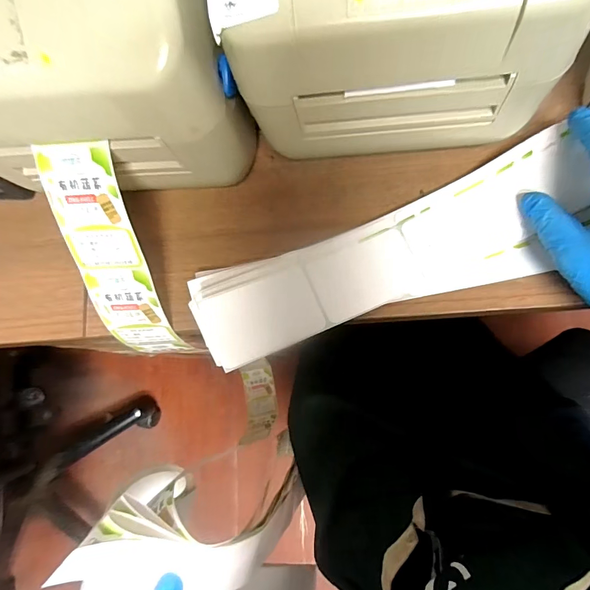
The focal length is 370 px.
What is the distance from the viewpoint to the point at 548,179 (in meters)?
0.26

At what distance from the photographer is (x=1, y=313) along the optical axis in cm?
35.7

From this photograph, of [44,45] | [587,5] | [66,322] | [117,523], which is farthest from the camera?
[66,322]

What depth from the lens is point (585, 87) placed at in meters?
0.29

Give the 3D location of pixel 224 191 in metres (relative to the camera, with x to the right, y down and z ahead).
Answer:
(-0.057, -0.086, 0.332)

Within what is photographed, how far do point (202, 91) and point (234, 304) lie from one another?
0.13 metres

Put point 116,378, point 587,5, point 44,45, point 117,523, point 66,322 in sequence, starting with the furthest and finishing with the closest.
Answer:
point 116,378
point 66,322
point 117,523
point 44,45
point 587,5

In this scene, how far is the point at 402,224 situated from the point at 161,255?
0.20m

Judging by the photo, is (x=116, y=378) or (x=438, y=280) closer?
(x=438, y=280)

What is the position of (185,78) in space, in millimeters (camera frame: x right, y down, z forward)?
(-56, -113, 213)

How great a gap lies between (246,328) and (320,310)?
5.5cm

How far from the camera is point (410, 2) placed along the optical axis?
0.599 feet

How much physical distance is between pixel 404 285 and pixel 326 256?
66mm

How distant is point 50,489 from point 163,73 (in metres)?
1.23

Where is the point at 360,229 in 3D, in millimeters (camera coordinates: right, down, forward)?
(54, -50, 293)

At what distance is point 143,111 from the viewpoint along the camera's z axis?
0.23 meters

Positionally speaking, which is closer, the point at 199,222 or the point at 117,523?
the point at 117,523

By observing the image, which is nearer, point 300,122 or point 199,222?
point 300,122

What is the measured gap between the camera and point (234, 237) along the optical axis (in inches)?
12.77

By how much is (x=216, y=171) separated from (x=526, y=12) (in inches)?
7.97

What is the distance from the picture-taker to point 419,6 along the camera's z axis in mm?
183

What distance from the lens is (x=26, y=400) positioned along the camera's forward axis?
2.776ft

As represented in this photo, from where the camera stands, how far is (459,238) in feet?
0.92
